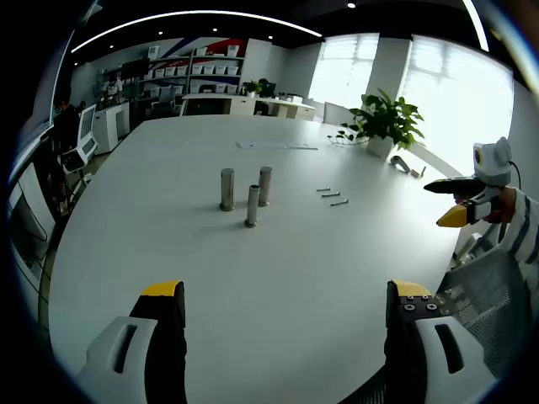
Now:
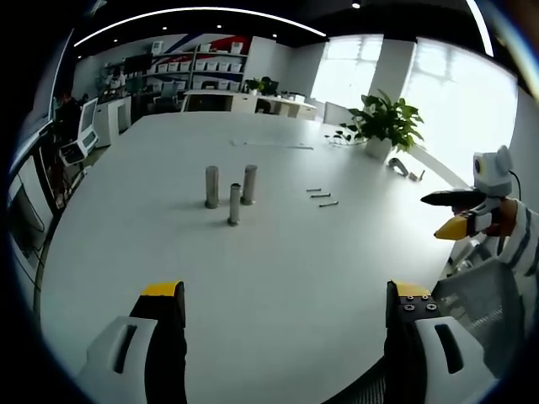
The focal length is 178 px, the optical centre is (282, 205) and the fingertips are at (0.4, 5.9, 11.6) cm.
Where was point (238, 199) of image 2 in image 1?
[256, 200]
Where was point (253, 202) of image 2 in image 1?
[268, 203]
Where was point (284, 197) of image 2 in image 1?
[295, 197]
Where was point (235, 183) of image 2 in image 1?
[253, 185]
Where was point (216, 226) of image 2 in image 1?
[232, 229]
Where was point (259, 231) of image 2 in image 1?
[275, 232]
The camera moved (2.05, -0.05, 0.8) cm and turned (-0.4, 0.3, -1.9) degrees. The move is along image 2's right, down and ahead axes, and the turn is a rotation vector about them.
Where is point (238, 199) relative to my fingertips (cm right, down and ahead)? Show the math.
In image 1: (256, 200)
Lens distortion: small
Without the rotation = (256, 200) rotated by (0.4, -0.3, 1.9) degrees = (255, 198)
Disparity in x = 255 - 238 = 17 px
Pixels from centre = 255 - 282 = -27 px
Depth = (focal length · move right - pixels from centre · move ahead) / disparity = (178 · 2.05 - (-27) · 0.8) / 17 = (364.9 - (-21.6)) / 17 = 386.5 / 17 = 22.7 cm
Right of the camera = (x - centre x) · depth / focal length = (238 - 282) · 22.7 / 178 = -5.6 cm
Down from the camera = (y - centre y) · depth / focal length = (199 - 205) · 22.7 / 178 = -0.8 cm
Offset = (right, down, depth) - fingertips = (-5.6, -0.8, 22.7) - (0.4, 5.9, 11.6) = (-6.0, -6.7, 11.1) cm
Between the fingers? no
